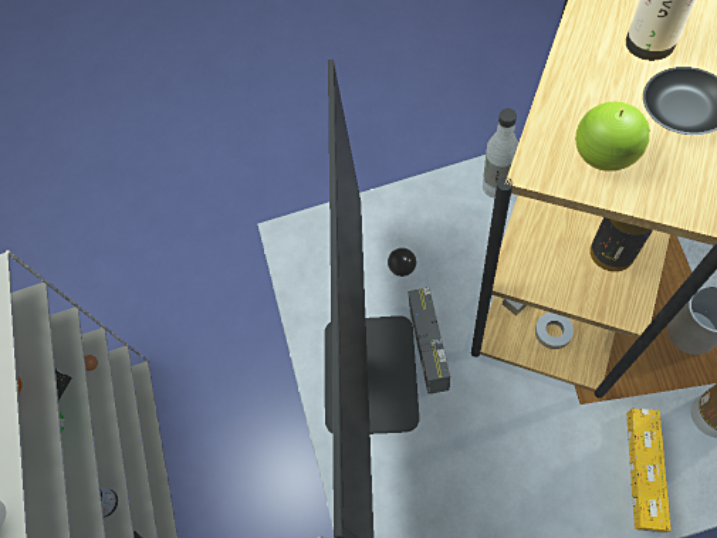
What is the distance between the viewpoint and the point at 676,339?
1156mm

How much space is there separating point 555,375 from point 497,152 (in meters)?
0.420

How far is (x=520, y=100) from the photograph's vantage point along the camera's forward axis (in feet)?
7.754

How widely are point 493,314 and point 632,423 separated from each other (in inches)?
11.67

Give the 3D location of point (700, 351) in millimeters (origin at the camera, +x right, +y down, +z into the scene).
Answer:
(598, 144, 1143)

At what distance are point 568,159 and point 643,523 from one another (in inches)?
25.30

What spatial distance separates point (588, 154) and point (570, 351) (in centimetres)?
59.6

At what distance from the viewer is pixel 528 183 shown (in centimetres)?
69.1

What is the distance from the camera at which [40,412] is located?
4.520 feet

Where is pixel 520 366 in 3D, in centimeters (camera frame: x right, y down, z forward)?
(29.3, 17.7, 117.9)

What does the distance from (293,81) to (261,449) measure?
140.2 centimetres

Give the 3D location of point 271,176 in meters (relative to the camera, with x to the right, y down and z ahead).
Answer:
(-0.313, -0.334, 2.333)

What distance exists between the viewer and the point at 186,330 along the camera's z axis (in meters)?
2.104

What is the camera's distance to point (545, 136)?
71.4 centimetres

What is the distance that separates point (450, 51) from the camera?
8.198 feet

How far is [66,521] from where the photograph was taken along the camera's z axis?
1.273m

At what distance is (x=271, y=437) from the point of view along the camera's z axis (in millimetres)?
1922
